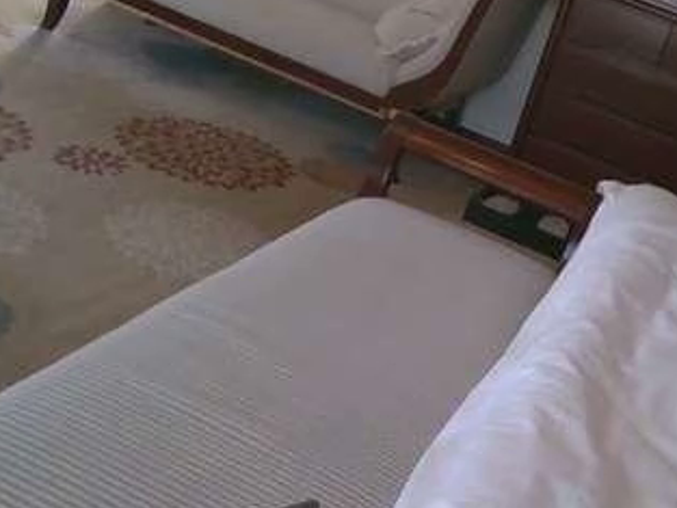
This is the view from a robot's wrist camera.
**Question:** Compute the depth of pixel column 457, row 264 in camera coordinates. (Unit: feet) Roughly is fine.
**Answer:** 5

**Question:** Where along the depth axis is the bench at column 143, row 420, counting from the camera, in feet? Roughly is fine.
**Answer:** 3

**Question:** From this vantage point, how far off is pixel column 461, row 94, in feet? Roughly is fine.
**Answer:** 10

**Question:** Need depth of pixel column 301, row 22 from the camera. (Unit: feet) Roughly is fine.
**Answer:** 11

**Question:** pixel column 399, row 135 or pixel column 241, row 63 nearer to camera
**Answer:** pixel column 399, row 135

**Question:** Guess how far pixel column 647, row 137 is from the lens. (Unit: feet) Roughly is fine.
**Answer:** 10

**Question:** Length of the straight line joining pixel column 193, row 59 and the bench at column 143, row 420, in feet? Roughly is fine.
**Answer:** 10

